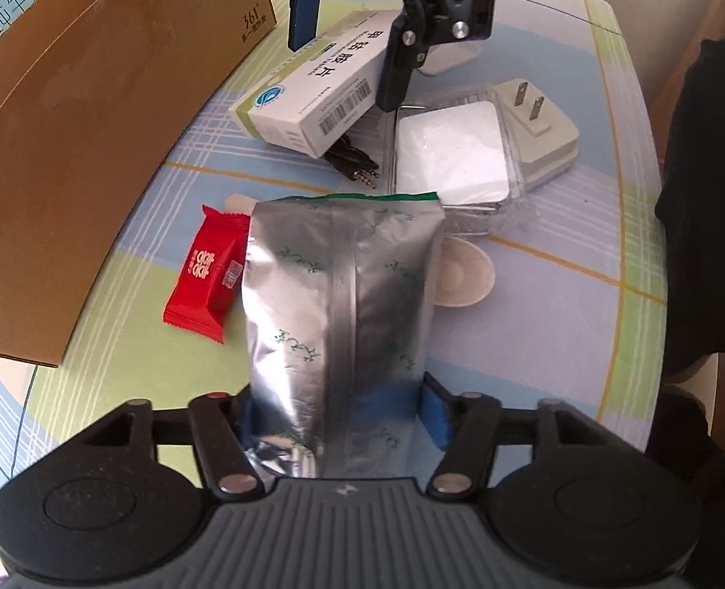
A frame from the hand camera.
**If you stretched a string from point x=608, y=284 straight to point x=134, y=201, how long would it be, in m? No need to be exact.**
around 0.29m

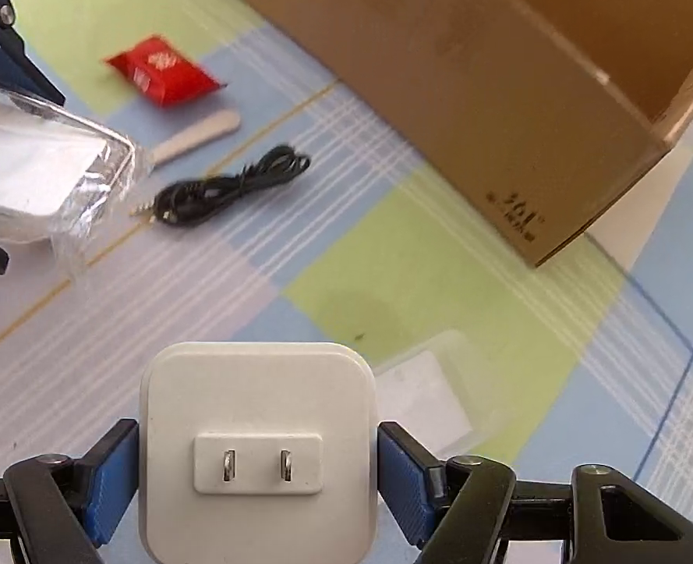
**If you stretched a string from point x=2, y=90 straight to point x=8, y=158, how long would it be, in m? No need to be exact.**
around 0.04m

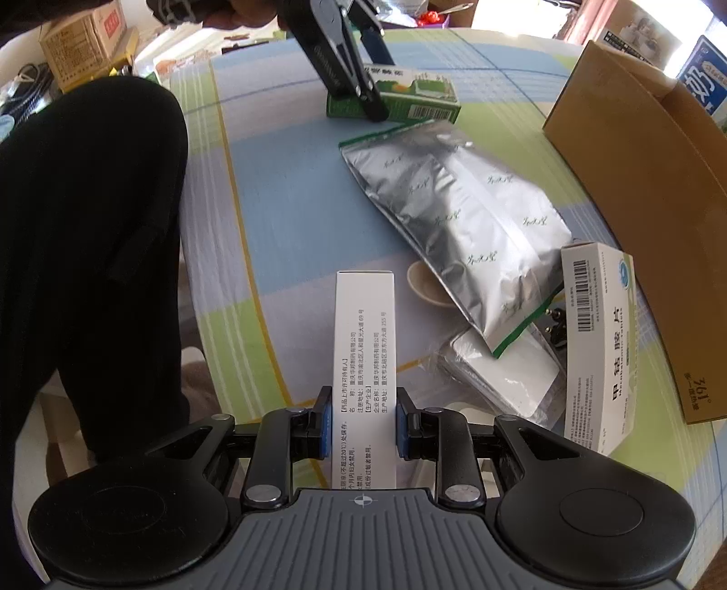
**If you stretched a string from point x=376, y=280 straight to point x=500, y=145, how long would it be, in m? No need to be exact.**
around 0.21m

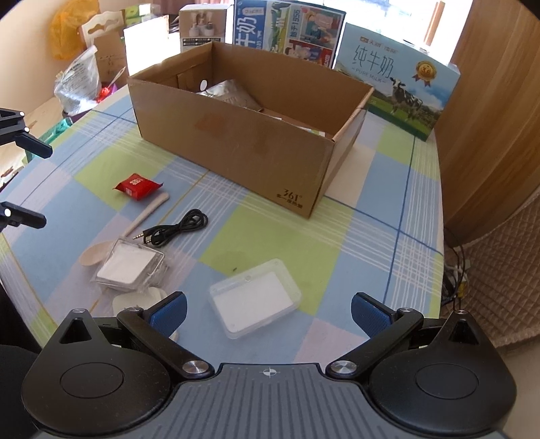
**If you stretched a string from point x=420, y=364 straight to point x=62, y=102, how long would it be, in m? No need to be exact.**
around 1.44m

